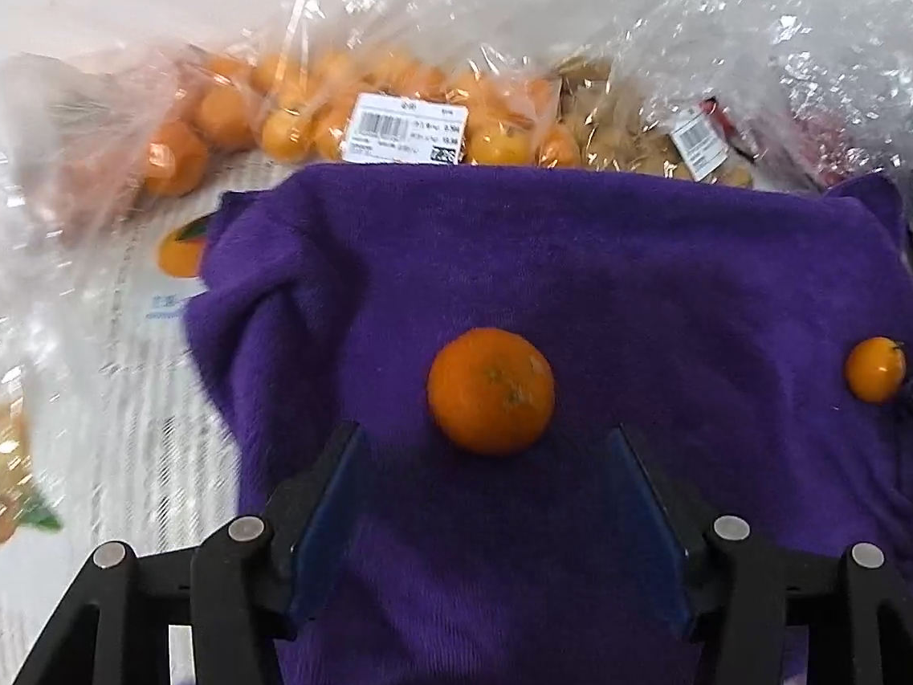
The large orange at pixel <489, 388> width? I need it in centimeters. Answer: The large orange at pixel <489, 388> is roughly 4.1 centimeters across.
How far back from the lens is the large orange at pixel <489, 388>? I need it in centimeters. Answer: The range from the camera to the large orange at pixel <489, 388> is 15.0 centimeters.
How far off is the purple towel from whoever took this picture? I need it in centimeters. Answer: From where the picture was taken, the purple towel is about 13.3 centimeters away.
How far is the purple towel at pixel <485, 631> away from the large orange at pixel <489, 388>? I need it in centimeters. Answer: Measured in 3D, the distance from the purple towel at pixel <485, 631> to the large orange at pixel <489, 388> is 8.1 centimeters.
